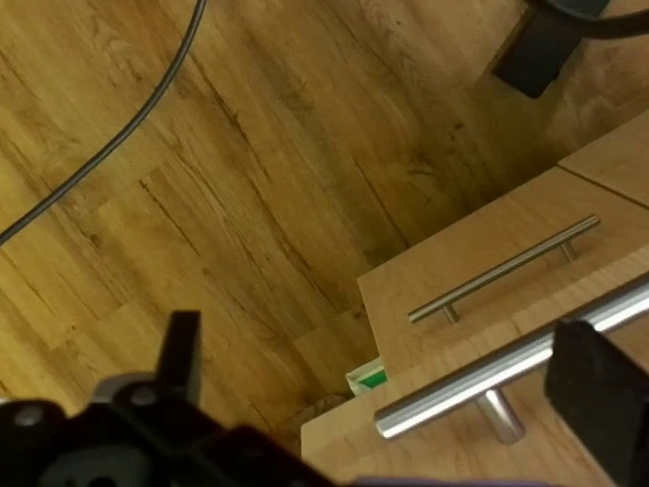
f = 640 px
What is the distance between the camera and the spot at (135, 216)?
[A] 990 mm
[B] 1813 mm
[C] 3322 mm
[A]
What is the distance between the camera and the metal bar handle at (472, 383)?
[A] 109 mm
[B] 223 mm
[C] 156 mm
[B]
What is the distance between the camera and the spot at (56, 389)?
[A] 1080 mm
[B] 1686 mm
[A]
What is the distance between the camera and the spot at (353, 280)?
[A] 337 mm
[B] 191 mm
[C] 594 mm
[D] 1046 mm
[D]
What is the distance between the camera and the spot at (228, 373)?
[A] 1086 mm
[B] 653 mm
[A]
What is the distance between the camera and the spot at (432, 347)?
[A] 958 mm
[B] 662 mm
[B]
